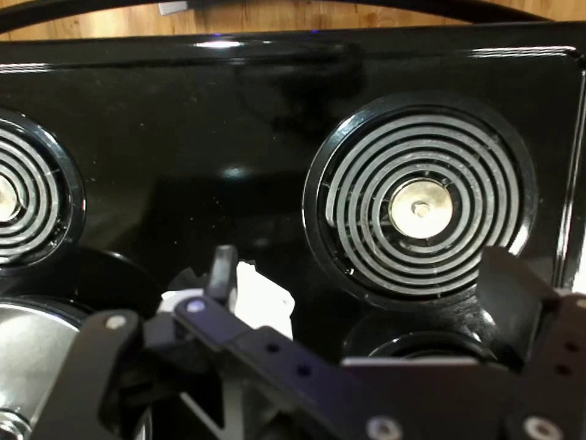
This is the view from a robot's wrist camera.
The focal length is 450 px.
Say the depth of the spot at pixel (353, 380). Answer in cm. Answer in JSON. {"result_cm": 8.0}
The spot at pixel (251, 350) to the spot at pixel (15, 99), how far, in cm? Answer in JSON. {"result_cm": 46.5}
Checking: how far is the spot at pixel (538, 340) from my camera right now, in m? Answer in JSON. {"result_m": 0.098}
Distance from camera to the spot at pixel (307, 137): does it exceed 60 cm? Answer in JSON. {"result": false}
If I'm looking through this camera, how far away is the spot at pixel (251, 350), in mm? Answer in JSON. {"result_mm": 91}
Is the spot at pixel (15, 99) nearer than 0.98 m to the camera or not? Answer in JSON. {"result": true}
